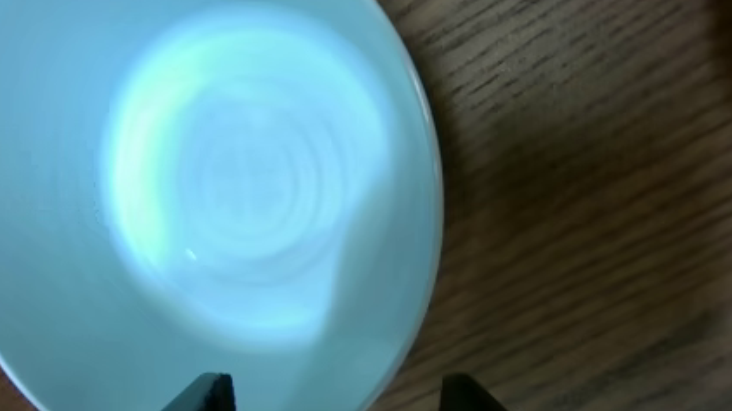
From this vantage point, how far off is the spot at pixel 559,56? Along the camera's viewing axis, the spot at pixel 559,56 is 13.5 centimetres out.
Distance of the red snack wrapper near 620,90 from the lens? The camera can't see the red snack wrapper from here.
Where in the image do you see a bowl, and how far from the camera (in cm)? 193,167, 16.0 centimetres
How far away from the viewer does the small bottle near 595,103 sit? I'd need a view that shows the small bottle, and this one doesn't.
